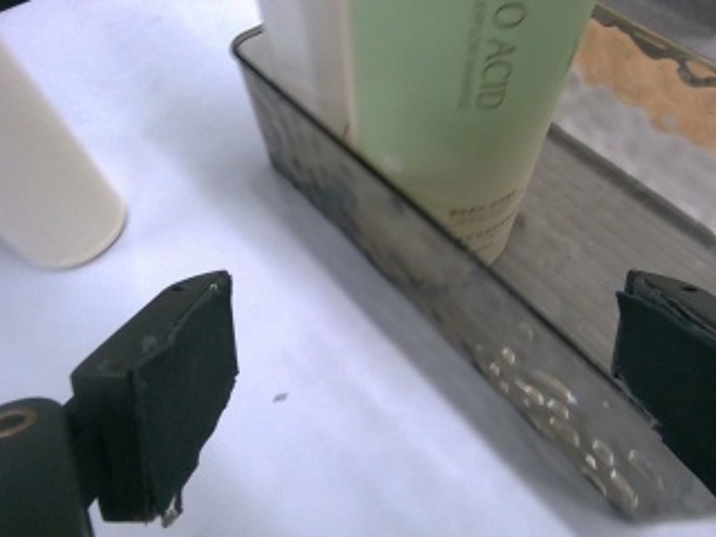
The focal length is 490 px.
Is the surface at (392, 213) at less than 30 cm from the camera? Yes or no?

yes

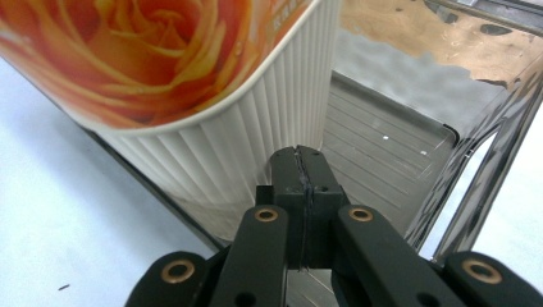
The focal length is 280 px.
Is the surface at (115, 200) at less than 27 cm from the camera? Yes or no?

yes

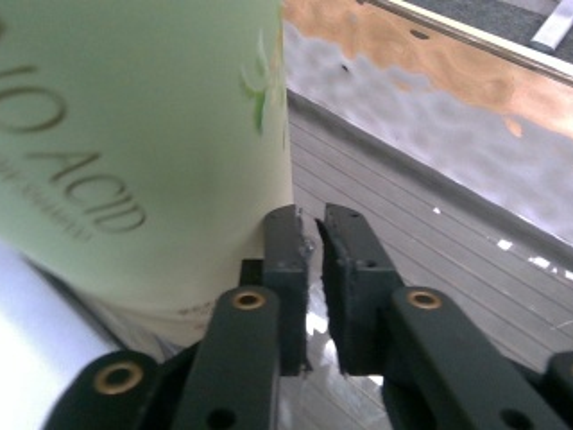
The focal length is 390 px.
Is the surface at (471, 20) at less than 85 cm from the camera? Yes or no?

no

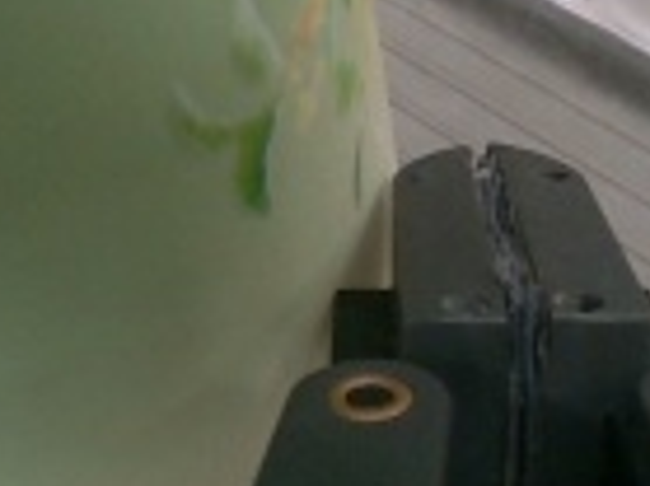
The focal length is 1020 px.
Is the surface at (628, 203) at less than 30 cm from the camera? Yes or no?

yes

